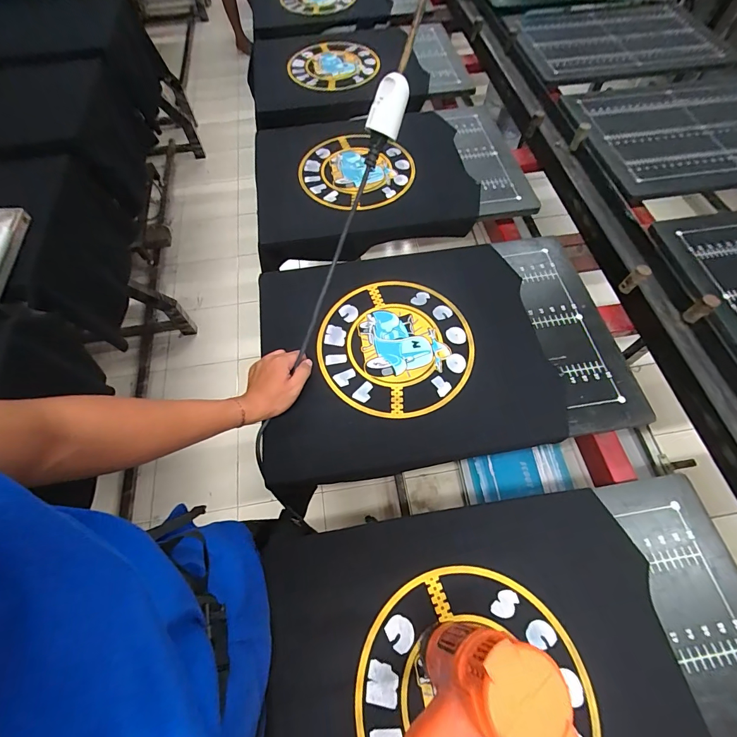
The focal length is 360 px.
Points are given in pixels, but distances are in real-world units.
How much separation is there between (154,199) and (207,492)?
1784mm

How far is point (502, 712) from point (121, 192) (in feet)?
4.836

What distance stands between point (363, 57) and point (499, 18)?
459 millimetres

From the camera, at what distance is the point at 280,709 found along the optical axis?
0.419m

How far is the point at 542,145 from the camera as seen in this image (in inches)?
33.38

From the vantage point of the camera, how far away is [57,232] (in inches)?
45.46

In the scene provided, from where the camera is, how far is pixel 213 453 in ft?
4.738

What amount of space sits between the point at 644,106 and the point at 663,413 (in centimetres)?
109.6

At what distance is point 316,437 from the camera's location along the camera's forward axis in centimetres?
56.6

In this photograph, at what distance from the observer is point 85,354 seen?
0.788 m

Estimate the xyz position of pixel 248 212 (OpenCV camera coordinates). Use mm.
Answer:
(-733, -957, 2232)

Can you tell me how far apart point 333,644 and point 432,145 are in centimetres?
100.2

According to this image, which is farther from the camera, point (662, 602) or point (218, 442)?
point (218, 442)

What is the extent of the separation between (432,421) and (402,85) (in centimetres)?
43.6

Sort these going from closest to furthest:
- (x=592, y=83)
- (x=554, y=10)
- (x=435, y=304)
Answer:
(x=435, y=304), (x=592, y=83), (x=554, y=10)

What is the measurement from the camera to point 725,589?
0.458 meters

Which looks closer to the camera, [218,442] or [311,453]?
[311,453]

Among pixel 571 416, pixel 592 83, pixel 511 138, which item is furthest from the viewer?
pixel 511 138

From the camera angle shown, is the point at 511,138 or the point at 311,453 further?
the point at 511,138

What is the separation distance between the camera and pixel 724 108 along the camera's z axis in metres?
0.918

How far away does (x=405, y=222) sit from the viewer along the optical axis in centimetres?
77.1

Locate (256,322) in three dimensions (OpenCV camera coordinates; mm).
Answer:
(-568, -232, 1846)

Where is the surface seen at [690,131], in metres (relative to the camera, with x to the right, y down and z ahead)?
(0.784, -0.576, 0.888)
